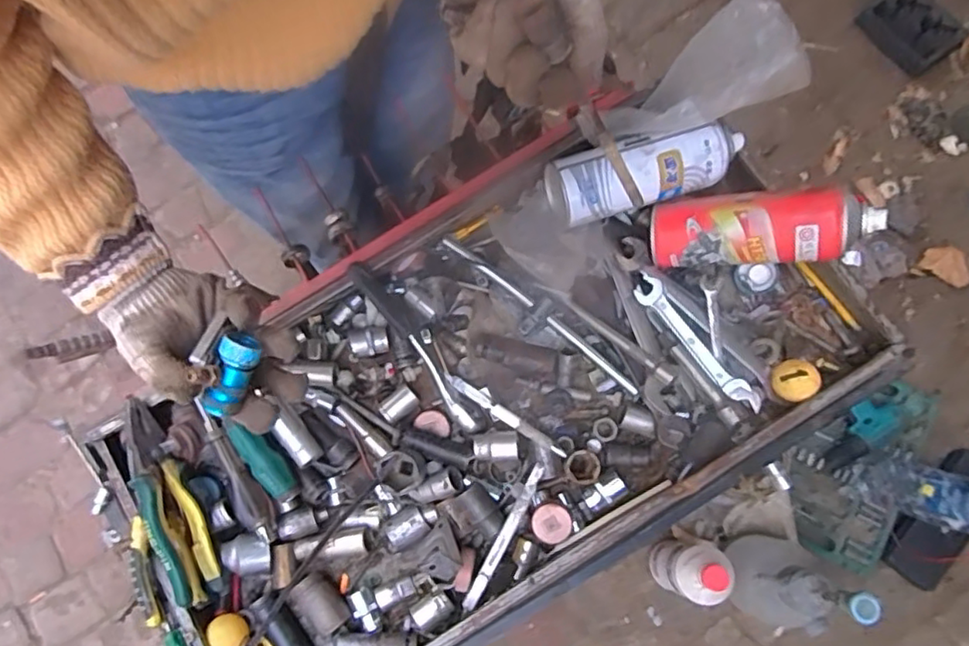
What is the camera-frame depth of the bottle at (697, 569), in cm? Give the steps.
Opposite edges: (650, 573), (734, 573)
True span across the line of sight ≈ 14.8 cm
Apparent span = 734 - 650 = 84 px
Focal length ≈ 620 px
Depth = focal length · true span / apparent span = 620 · 14.8 / 84 = 109.2 cm
